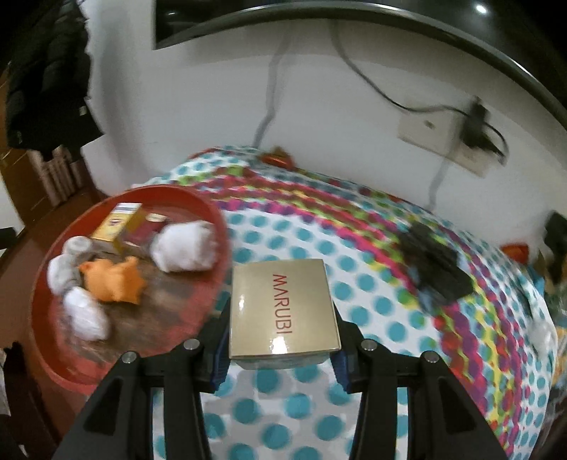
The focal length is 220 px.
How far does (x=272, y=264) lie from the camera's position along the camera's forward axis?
0.322ft

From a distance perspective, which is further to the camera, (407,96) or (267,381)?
(407,96)

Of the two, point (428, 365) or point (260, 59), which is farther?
point (260, 59)

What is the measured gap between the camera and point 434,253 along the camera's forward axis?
0.20 metres

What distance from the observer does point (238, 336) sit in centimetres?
7.8

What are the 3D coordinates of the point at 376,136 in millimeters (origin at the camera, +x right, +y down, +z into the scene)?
(167, -188, 317)

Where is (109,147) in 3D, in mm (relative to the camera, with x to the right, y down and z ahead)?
(-953, -541, 849)

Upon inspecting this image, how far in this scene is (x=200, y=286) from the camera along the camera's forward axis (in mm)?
227

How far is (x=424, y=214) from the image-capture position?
33.4 cm

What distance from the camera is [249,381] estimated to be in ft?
0.53

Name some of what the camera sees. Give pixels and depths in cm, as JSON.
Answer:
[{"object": "dotted cloth", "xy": [372, 283], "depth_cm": 23.6}, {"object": "glossy gold box", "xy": [282, 311], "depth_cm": 8.3}]

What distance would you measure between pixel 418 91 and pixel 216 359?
15.81 inches

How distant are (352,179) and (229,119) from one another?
0.31 m

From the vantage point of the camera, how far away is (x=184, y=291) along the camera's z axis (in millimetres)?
221

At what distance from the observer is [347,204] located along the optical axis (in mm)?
344

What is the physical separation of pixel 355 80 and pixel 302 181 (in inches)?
8.46

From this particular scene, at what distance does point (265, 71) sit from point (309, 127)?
0.486 feet

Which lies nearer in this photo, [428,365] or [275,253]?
[428,365]
